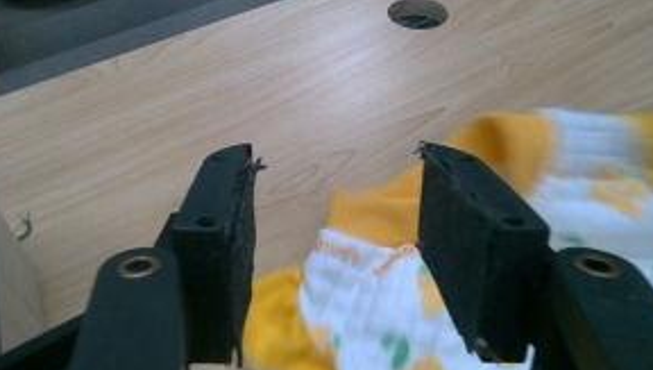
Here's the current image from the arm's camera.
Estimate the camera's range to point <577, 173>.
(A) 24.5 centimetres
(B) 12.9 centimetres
A
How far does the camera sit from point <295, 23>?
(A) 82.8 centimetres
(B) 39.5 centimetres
B
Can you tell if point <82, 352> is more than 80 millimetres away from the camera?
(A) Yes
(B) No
B
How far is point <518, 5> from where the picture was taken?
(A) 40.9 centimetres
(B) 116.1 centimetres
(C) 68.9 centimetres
A
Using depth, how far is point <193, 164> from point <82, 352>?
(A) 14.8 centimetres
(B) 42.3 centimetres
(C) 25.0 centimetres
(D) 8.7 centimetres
C
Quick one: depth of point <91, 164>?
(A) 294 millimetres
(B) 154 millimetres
A
